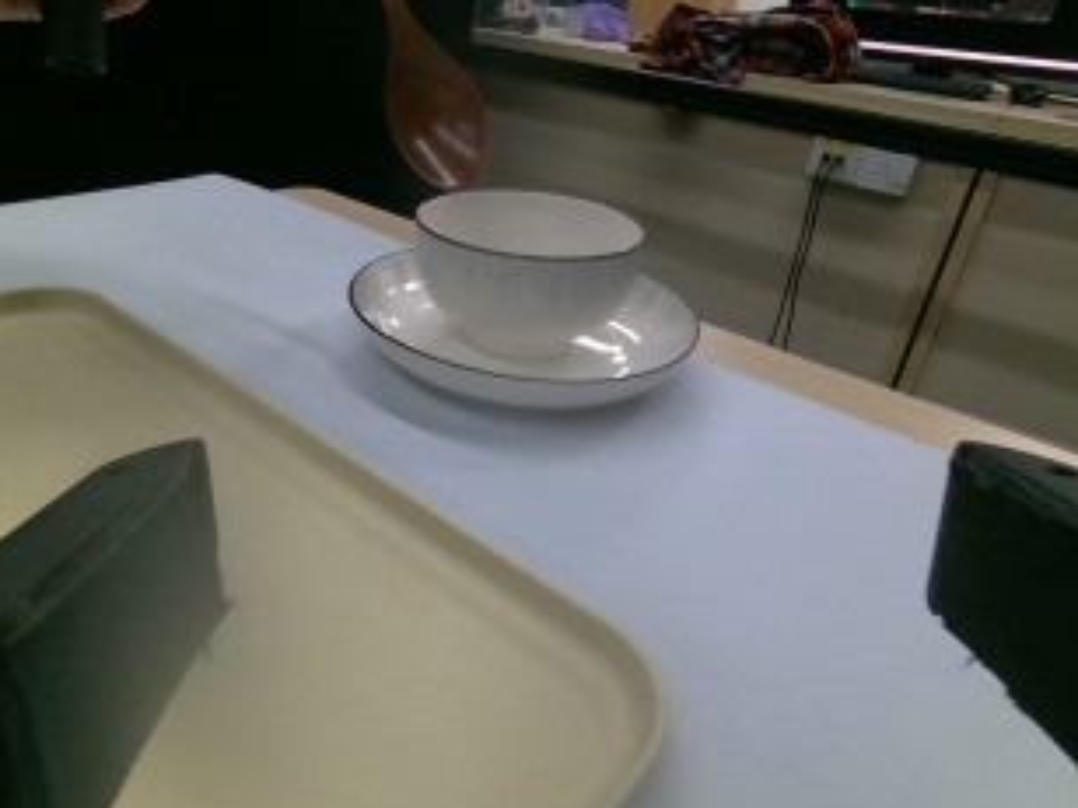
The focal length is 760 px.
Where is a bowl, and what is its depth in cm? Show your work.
Pixel: (526, 295)
Opposite edges: (421, 274), (638, 274)
Size in the image = 638 − 421 = 217 px
Physical size ≈ 10.1 cm
Distance = focal length × physical size / size in the image = 760 × 10.1 / 217 = 35.4 cm
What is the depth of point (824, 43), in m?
1.294
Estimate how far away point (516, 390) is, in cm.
32.9
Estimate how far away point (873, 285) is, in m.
1.388
